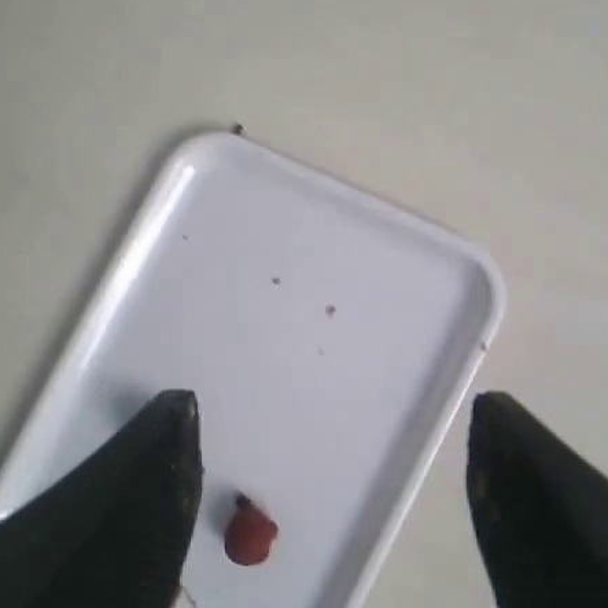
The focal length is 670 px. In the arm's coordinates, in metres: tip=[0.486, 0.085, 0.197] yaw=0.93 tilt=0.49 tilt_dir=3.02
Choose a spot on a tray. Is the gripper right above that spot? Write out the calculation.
Tray: at (328, 320)
Where the gripper would land: (438, 347)
Error right in the image ~ -0.055 m
Error up in the image ~ 0.012 m
Image right, in the arm's axes = (cos(yaw), sin(yaw)) = (cos(0.93), sin(0.93)) = (0.598, 0.802)
Image up, in the arm's axes = (-sin(yaw), cos(yaw)) = (-0.802, 0.598)
Move = error right * image right + error up * image up = -0.055 * (0.598, 0.802) + 0.012 * (-0.802, 0.598) = (-0.043, -0.037) m
New position = tip + move = (0.486, 0.085) + (-0.043, -0.037) = (0.443, 0.048) m
Length of the move = sqrt((-0.043)**2 + (-0.037)**2) = 0.057 m
Lined up (within 0.02 m)? 0.057 >= 0.02, so no
